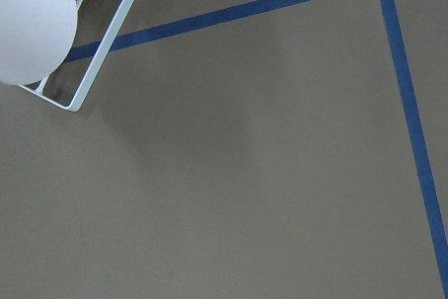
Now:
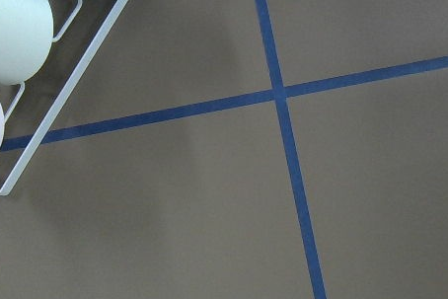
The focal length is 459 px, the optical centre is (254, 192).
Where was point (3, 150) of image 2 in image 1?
[68, 61]
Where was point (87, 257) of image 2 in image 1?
[169, 175]
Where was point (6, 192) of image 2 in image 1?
[76, 107]
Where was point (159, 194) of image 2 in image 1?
[245, 103]
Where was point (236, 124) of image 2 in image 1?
[331, 16]
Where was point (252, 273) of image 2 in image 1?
[354, 188]
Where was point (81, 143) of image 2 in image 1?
[154, 48]
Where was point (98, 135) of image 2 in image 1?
[172, 38]
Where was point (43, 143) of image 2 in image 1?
[113, 50]
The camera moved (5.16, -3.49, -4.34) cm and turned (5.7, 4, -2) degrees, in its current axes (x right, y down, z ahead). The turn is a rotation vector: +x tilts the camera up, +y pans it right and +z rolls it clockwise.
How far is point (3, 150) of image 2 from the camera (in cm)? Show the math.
Same point in image 1: (68, 61)
Lens distortion: small
Without the rotation = (68, 61) rotated by (-5.7, -4, 2) degrees = (39, 99)
Disparity in y = 99 - 150 = -51 px
Pixels from centre = 99 - 192 = -93 px
Depth = (focal length · move down - pixels from centre · move ahead) / disparity = (459 · (-3.49) - (-93) · (-4.34)) / (-51) = (-1601.91 - 403.62) / (-51) = -2005.53 / (-51) = 39.3 cm
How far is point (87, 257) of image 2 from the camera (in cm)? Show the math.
Same point in image 1: (169, 175)
Lens distortion: small
Without the rotation = (169, 175) rotated by (-5.7, -4, 2) degrees = (135, 217)
Disparity in x = 135 - 87 = 48 px
Pixels from centre = 135 - 254 = -119 px
Depth = (focal length · move right - pixels from centre · move ahead) / disparity = (459 · 5.16 - (-119) · (-4.34)) / 48 = (2368.44 - 516.46) / 48 = 1851.98 / 48 = 38.6 cm
